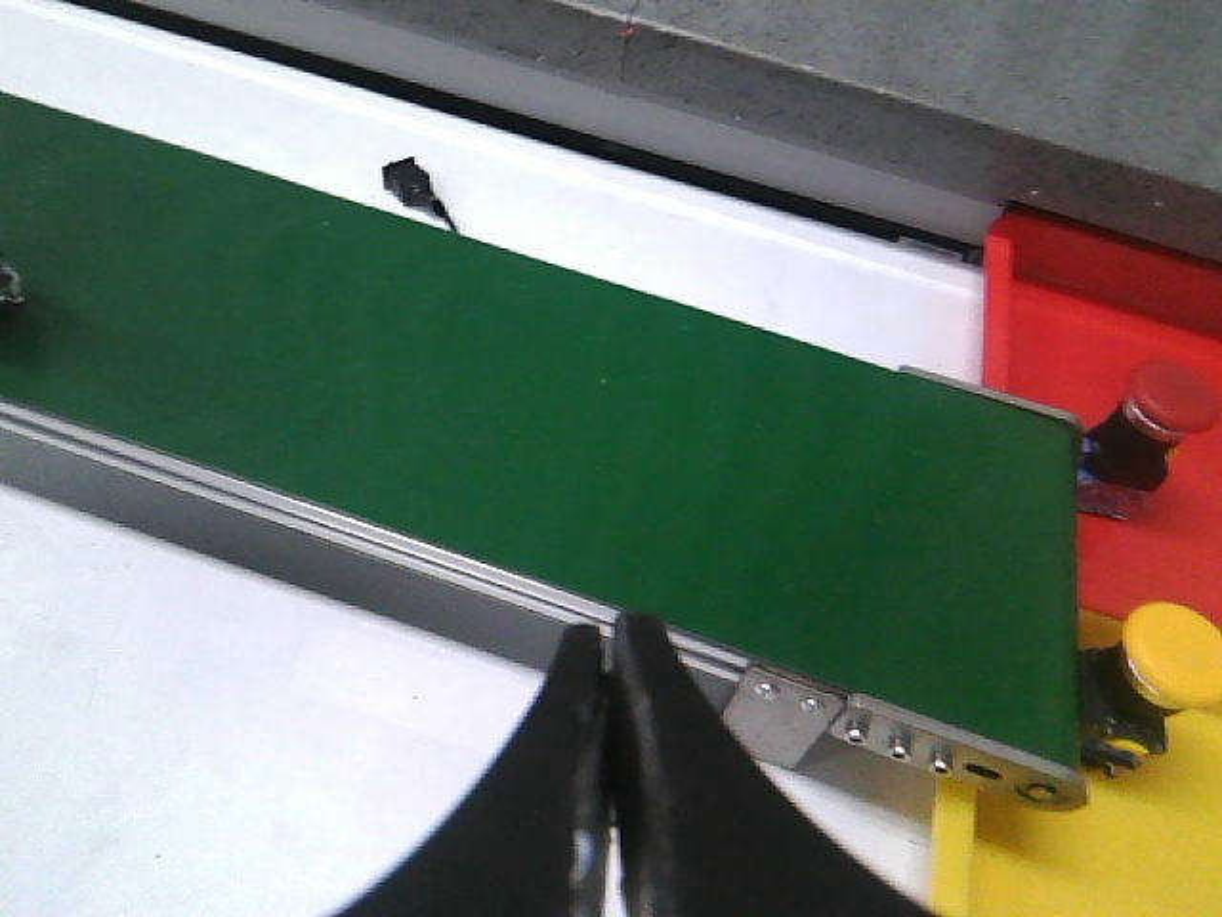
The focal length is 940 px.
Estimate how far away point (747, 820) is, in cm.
7.2
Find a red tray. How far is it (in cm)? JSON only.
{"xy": [1089, 304], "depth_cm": 53.6}
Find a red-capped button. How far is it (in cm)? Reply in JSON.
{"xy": [1169, 392], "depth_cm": 39.6}
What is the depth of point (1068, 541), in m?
0.353
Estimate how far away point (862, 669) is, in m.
0.311
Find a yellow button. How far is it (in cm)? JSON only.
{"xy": [1173, 644], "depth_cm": 32.2}
